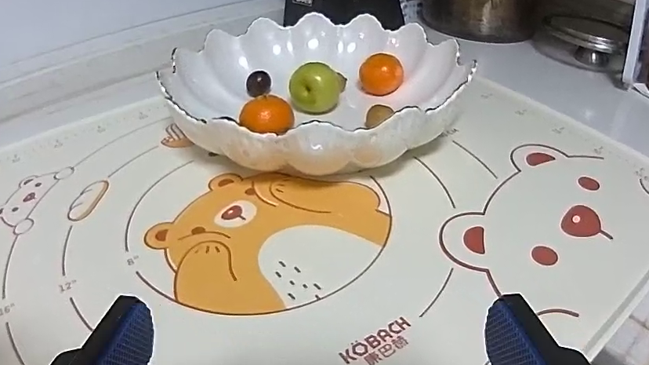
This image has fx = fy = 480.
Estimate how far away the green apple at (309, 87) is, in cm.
44.4
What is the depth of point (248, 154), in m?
0.35
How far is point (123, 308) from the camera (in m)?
0.10
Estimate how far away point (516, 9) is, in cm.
65.8
